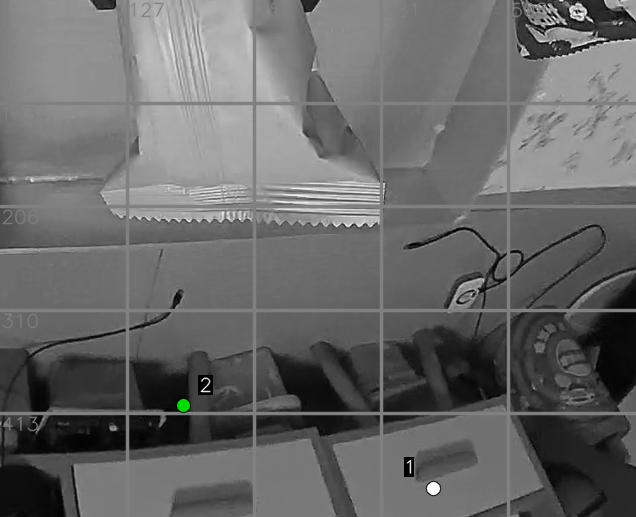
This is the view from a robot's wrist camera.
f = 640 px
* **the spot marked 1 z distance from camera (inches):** 39.5
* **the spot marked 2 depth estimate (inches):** 42.4
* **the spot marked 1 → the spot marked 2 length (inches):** 17.5
